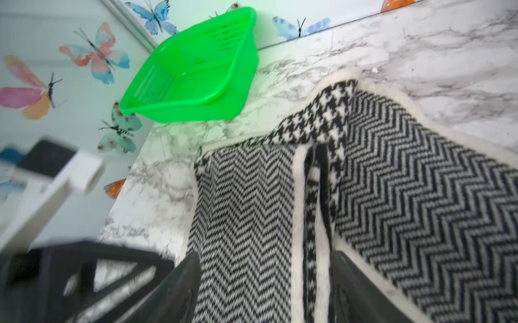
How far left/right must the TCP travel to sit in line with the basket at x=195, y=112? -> Left: 14.1 cm
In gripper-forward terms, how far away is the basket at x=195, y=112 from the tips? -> 32.6 cm
